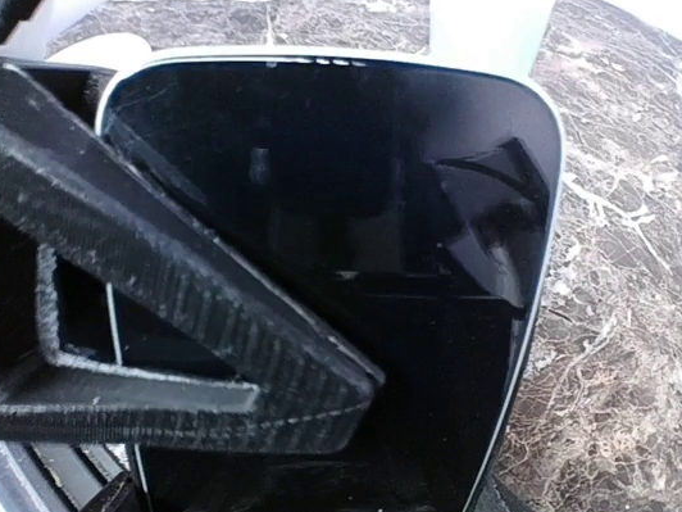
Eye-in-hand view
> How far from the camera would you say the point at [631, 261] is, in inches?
10.2
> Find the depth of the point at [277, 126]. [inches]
2.2
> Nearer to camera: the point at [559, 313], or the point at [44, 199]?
point at [44, 199]
